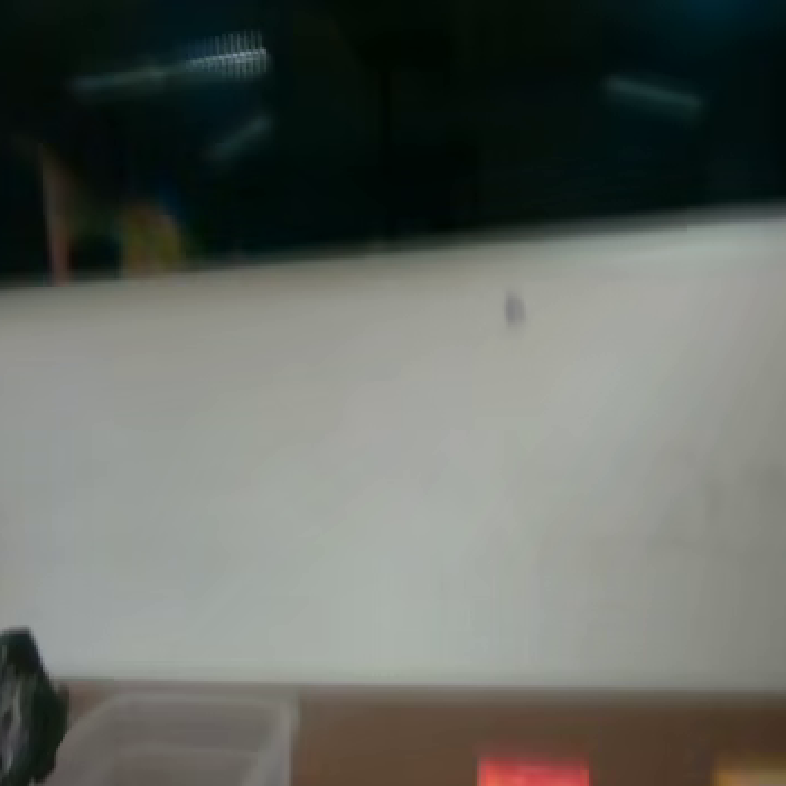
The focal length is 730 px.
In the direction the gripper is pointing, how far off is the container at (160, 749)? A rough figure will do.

In the gripper's forward direction, the gap from the tips to the container measures 25 cm.

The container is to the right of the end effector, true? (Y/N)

N.

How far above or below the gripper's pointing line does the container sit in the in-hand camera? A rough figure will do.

In the tool frame, the up-or-down offset from the tool line to the container is 31 cm down.

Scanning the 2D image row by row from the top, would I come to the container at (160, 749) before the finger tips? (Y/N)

N.

